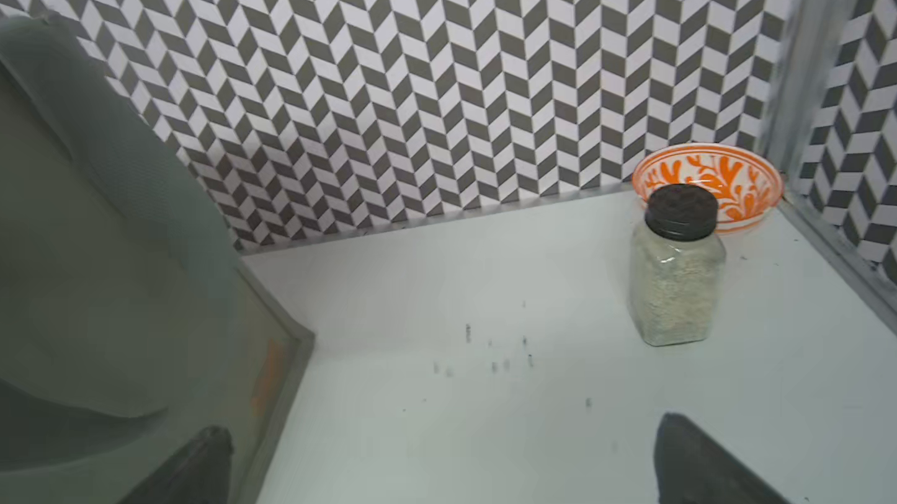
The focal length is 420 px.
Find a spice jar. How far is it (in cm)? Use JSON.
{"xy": [678, 252], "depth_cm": 28.0}
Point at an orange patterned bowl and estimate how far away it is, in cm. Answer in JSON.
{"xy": [727, 169], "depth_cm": 41.2}
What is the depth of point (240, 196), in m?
0.569
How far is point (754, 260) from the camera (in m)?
0.389
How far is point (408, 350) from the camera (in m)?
0.394
